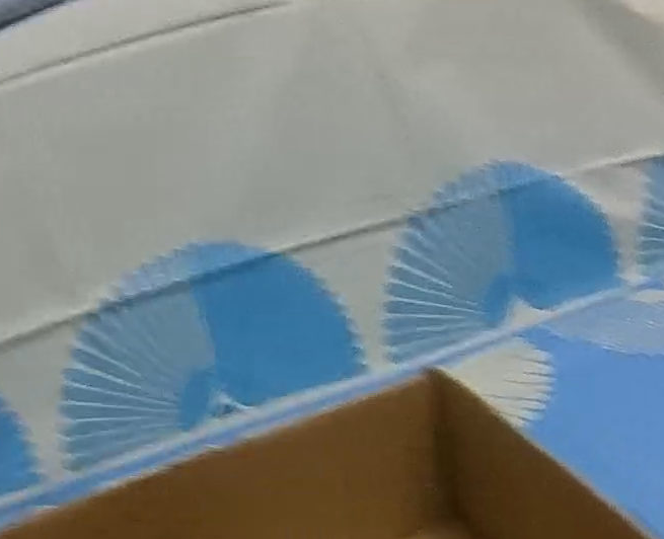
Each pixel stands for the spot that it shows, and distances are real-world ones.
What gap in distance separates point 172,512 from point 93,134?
36.8 centimetres

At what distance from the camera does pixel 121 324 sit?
62.8 centimetres

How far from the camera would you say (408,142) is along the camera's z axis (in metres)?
0.699

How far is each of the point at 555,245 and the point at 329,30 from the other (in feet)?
0.971

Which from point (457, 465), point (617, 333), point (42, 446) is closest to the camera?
point (457, 465)

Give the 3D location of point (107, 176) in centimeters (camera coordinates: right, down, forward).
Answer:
(-18.8, -8.4, 63.1)

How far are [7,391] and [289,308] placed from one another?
0.256 m

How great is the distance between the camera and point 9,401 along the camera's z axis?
0.599m

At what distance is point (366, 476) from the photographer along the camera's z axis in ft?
1.369

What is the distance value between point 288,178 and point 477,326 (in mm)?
225

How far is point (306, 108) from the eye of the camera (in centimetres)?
67.6

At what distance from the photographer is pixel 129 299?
63.1 cm

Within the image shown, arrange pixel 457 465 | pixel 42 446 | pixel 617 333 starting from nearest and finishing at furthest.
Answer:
pixel 457 465, pixel 42 446, pixel 617 333

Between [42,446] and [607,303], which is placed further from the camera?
[607,303]

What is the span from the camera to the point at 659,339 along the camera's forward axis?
2.094 ft

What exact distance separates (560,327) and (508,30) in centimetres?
29.8

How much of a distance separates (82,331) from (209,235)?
0.447 ft

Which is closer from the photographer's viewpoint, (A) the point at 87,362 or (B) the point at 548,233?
(A) the point at 87,362

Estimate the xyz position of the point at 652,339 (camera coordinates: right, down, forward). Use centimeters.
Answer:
(28.9, 5.1, 64.2)

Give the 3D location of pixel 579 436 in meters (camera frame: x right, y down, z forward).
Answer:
(0.186, 0.116, 0.536)

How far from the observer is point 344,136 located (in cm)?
68.4

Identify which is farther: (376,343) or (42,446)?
(376,343)

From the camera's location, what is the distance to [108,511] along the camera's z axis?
37.9 cm
